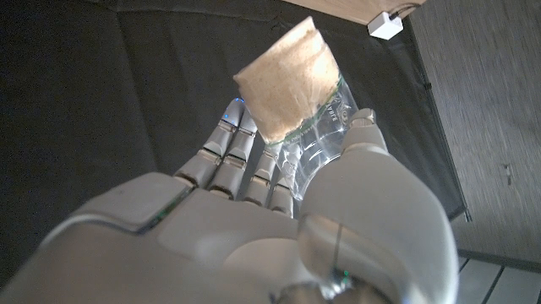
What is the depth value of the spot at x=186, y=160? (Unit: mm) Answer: Approximately 408 mm.
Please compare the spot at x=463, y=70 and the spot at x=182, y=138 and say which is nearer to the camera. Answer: Looks like the spot at x=182, y=138.
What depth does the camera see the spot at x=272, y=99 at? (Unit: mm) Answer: Roughly 105 mm.
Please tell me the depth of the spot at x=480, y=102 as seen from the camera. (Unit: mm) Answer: Maybe 1466 mm.
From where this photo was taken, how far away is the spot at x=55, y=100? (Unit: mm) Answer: Roughly 332 mm.
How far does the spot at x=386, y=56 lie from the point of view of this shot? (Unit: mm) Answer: 832 mm or so.
